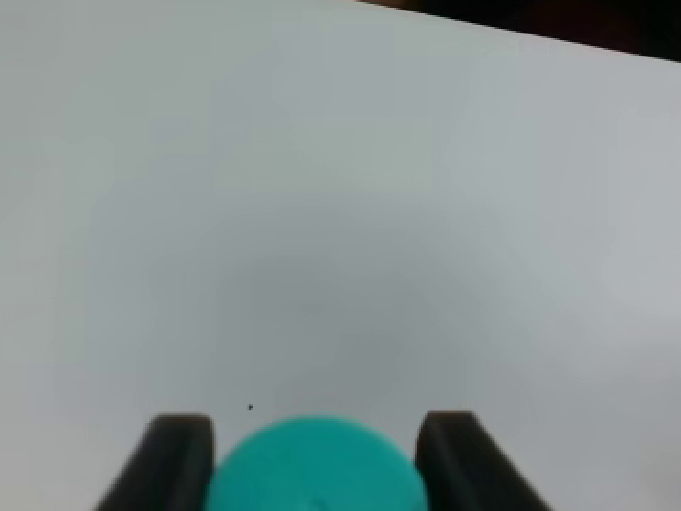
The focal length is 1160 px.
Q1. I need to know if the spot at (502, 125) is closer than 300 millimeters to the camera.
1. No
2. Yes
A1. 1

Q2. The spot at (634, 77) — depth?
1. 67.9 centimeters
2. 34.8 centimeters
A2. 1

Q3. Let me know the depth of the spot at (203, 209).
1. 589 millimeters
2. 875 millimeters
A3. 1

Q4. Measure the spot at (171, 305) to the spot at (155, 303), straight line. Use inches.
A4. 0.3 inches

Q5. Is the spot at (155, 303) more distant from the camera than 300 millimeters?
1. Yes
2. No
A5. 1

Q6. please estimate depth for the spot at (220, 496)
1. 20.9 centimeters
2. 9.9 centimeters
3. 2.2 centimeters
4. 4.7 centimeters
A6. 2

